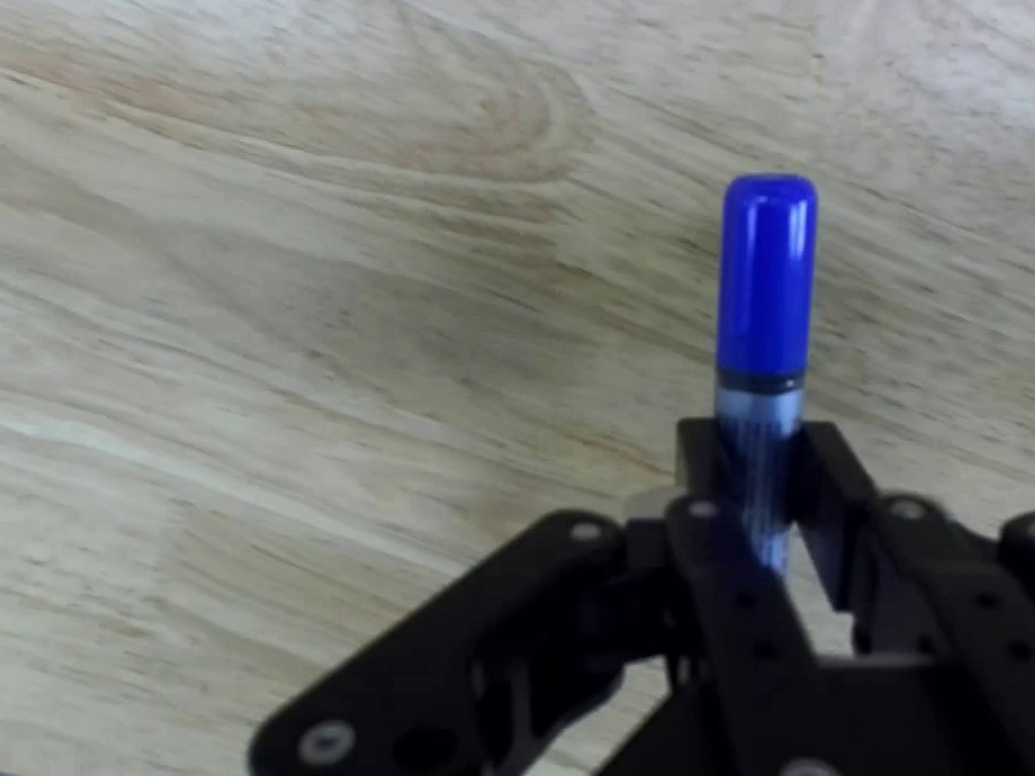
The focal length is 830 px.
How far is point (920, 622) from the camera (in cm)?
10.2
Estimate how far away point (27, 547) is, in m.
0.25
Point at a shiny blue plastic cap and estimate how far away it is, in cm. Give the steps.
Pixel: (767, 244)
Opposite edges: (762, 374), (771, 174)
Span in the image = sqrt((771 - 762)**2 + (374 - 174)**2) = 200 px
Real span ~ 3.8 cm
Distance from the camera = focal length * real span / span in the image = 830 * 3.8 / 200 = 15.8 cm
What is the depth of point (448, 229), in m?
0.22
